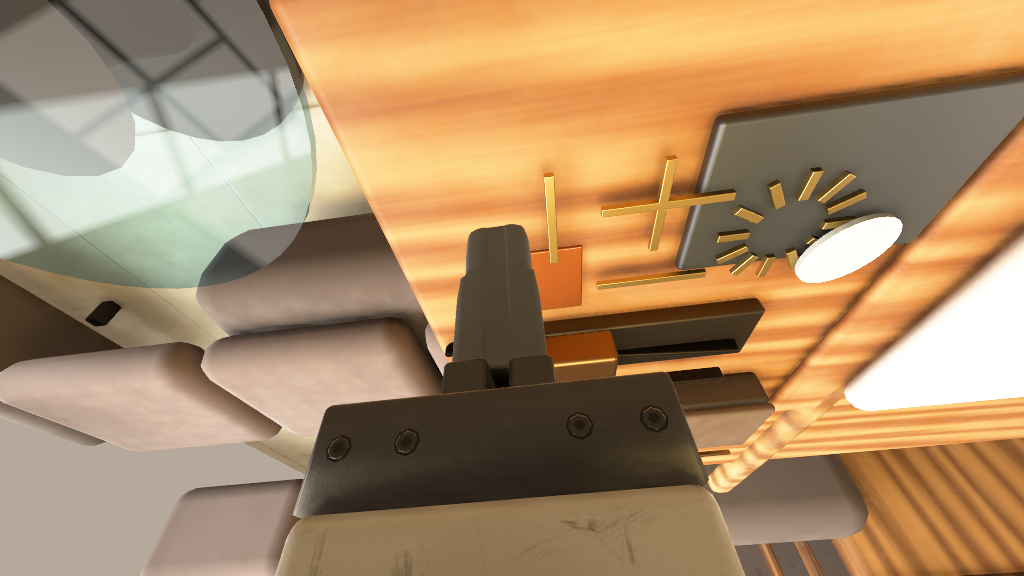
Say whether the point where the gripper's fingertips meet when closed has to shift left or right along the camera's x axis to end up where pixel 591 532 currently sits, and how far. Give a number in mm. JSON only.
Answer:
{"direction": "right", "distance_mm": 16}

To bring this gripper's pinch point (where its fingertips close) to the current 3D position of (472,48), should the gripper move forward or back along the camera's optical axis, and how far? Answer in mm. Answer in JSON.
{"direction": "forward", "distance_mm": 93}

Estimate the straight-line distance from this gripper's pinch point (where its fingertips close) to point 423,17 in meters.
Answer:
0.170

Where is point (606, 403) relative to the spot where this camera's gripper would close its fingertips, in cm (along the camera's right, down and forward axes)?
(2.2, 3.7, -6.3)

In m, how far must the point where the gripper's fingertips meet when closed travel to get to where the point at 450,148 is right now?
0.170

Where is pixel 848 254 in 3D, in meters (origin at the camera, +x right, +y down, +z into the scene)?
(0.315, -0.031, 0.337)

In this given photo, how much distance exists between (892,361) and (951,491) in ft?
4.588

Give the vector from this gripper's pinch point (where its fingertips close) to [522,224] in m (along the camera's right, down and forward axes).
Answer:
(0.014, -0.041, 0.194)

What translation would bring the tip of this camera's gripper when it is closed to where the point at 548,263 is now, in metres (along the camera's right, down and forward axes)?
(0.040, -0.008, 0.226)

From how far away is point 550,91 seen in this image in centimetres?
24.3

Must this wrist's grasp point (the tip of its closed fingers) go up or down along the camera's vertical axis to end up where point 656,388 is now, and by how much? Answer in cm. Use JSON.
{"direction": "down", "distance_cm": 3.4}

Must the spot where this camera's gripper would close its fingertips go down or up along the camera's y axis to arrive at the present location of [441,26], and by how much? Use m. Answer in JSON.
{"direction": "up", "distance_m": 0.139}

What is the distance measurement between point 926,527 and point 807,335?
1.368 m

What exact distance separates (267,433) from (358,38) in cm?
138.4

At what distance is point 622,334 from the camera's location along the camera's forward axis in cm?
41.9

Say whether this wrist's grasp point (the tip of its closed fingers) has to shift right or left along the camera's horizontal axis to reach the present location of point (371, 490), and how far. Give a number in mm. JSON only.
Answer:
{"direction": "left", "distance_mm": 19}

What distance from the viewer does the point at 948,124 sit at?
0.257m

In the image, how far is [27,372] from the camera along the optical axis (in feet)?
3.112

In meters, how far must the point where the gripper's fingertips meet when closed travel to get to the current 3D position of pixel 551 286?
0.255

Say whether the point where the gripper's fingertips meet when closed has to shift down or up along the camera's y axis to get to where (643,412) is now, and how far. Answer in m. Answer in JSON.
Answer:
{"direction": "down", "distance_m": 0.038}
